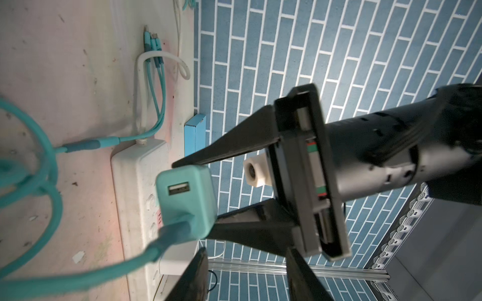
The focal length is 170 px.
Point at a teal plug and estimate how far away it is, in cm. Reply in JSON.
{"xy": [184, 188], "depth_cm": 9.6}
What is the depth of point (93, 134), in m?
0.154
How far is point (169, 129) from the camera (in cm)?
33.3
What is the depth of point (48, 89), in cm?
11.3
